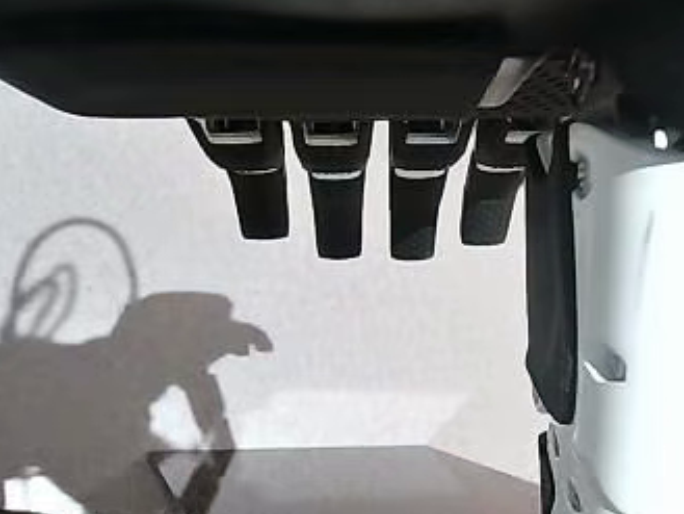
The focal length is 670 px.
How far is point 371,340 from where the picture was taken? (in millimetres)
about 669mm

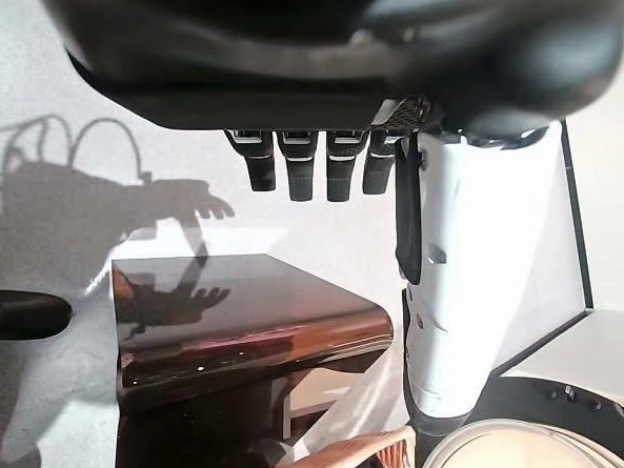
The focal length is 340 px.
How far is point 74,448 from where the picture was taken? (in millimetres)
about 509mm

